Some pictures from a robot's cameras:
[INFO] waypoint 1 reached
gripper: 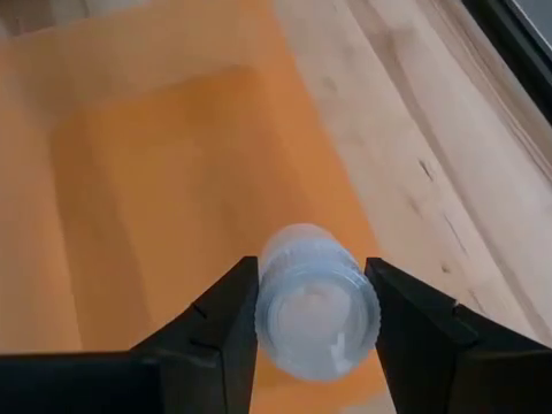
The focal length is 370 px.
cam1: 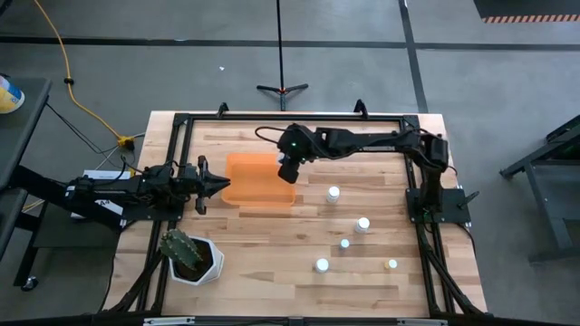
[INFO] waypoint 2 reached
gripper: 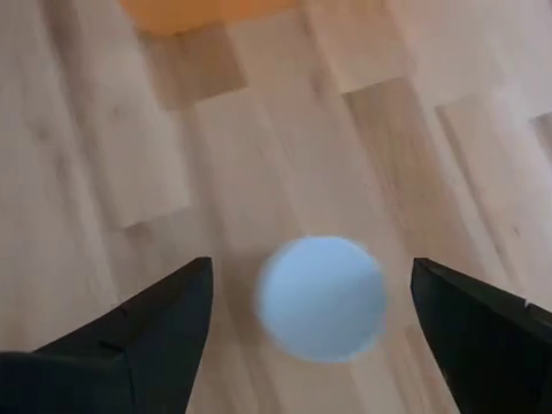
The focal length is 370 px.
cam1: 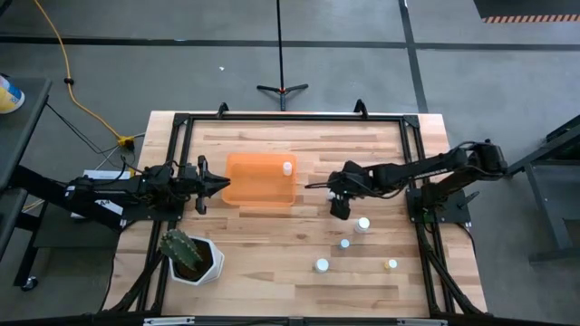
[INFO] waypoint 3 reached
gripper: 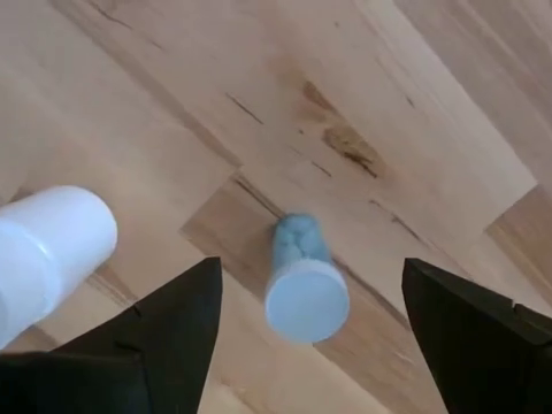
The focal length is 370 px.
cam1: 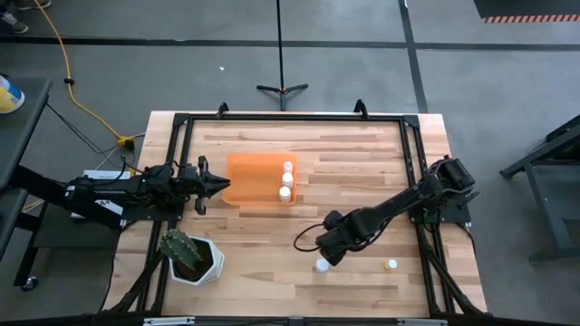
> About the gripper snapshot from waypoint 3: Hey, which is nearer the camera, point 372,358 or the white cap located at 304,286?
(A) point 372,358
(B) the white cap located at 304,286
B
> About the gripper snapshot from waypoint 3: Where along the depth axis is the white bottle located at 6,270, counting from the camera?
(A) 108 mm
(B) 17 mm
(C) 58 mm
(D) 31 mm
A
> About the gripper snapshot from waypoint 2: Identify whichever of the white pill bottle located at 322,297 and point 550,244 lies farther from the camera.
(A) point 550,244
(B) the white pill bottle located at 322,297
A
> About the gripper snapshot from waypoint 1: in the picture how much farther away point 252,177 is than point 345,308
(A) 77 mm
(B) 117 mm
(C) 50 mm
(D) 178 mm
D
